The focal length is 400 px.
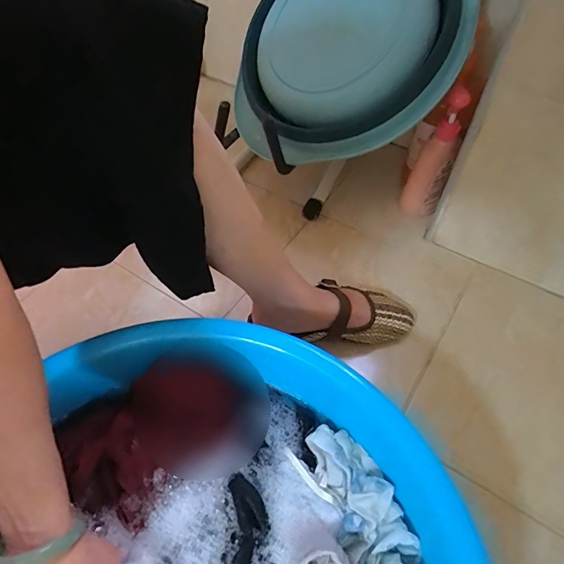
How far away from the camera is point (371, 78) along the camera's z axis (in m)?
0.66

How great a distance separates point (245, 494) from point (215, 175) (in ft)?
0.99

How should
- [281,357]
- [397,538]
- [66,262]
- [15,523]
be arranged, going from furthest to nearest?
1. [66,262]
2. [281,357]
3. [397,538]
4. [15,523]

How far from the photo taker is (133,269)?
70.1 cm

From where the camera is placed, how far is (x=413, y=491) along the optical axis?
0.36 m

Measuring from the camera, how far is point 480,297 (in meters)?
0.65

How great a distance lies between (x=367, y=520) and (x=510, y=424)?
292 mm

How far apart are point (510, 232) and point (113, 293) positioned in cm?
64.9

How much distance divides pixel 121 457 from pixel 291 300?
26.3cm

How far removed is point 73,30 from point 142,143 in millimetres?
93

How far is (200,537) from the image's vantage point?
14.19 inches

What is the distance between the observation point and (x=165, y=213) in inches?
15.57

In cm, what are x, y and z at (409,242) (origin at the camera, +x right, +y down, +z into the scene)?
(22.7, -7.0, 71.6)

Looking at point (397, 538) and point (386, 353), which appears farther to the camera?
point (386, 353)

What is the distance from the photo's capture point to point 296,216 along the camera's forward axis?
776 mm

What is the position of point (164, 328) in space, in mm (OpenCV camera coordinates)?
(-127, 50, 437)

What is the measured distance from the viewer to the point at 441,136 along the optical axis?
646 mm

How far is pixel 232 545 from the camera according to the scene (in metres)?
0.35

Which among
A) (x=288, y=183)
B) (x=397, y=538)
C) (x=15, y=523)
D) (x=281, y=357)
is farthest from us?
(x=288, y=183)

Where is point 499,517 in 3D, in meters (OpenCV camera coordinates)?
(0.254, 0.275, 0.470)

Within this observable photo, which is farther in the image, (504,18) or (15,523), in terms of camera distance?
(504,18)

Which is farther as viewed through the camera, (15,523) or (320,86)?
(320,86)

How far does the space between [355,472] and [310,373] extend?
0.10m
